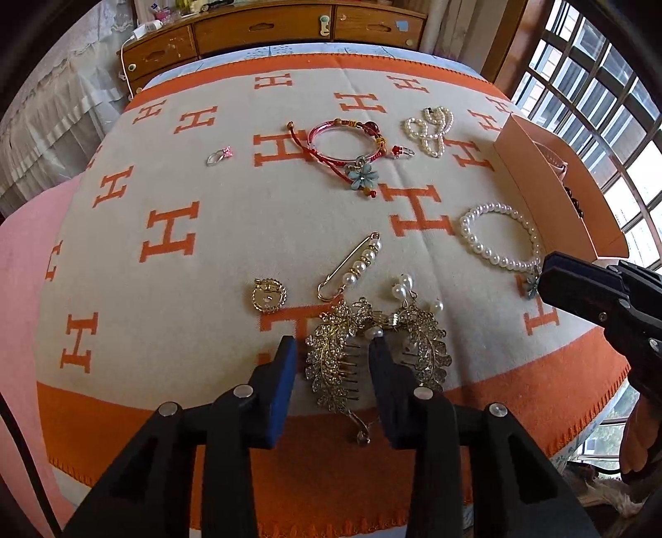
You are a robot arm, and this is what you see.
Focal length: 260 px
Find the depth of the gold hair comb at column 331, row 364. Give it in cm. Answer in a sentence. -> The depth is 12.4 centimeters.
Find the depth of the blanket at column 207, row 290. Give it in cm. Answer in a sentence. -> The depth is 13.7 centimeters.
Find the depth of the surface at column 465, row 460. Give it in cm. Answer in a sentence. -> The depth is 10.5 centimeters.
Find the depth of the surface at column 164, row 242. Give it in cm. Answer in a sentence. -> The depth is 14.7 centimeters.
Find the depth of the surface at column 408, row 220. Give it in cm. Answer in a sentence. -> The depth is 16.1 centimeters.
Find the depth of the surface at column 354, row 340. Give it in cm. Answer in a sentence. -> The depth is 13.0 centimeters.
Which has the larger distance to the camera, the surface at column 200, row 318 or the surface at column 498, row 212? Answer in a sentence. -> The surface at column 498, row 212 is farther.
